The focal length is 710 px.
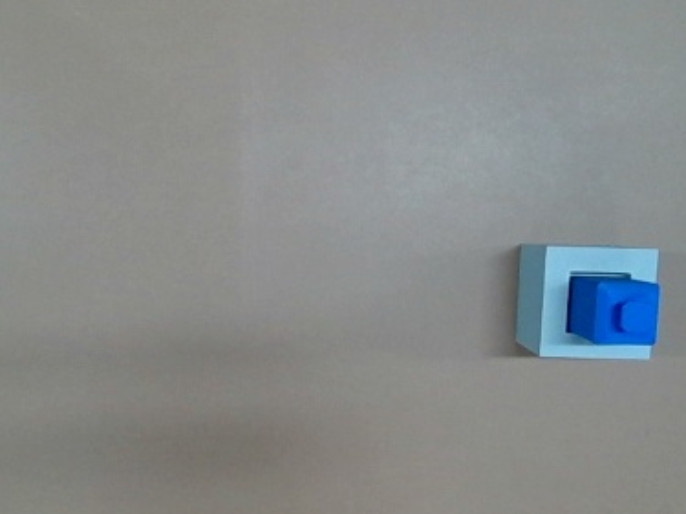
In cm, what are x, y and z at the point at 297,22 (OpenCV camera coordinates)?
(-4.1, -20.7, 64.0)

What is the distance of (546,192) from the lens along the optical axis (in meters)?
0.649

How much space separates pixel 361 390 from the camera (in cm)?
65.4

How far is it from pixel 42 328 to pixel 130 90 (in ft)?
0.767

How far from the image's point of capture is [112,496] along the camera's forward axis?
25.81 inches

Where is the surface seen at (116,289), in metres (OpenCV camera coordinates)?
(-0.210, 0.031, 0.648)

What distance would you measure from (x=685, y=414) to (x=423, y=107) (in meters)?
0.378

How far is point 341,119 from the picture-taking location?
64.4 cm

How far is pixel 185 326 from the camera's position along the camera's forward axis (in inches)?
25.59

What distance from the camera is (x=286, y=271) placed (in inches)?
25.55

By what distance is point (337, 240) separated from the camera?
2.128ft

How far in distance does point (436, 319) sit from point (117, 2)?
403mm

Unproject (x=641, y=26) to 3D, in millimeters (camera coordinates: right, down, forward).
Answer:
(264, -204, 643)

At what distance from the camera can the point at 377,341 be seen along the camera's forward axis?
0.652 meters

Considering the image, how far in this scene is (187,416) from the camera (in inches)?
25.72

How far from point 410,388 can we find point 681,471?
271mm

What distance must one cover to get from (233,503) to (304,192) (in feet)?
0.992

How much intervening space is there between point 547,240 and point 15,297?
1.623 ft
